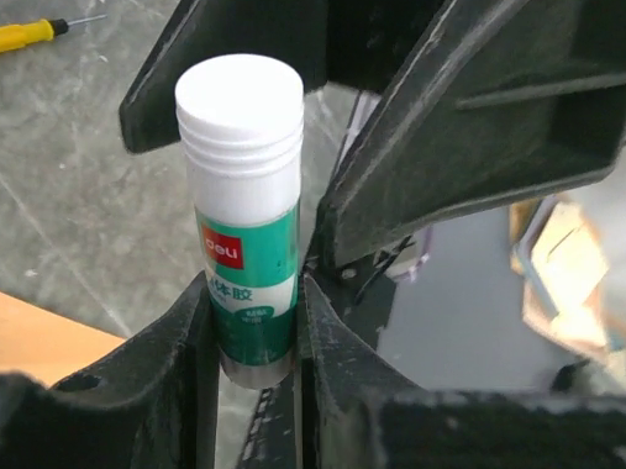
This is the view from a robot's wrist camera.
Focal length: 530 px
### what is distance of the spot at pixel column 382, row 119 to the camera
Depth: 3.6 inches.

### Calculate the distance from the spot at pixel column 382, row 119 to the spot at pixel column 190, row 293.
It's about 2.3 inches.

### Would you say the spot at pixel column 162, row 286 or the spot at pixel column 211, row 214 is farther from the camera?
The spot at pixel column 162, row 286.

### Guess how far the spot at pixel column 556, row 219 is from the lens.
36.3 inches or so.

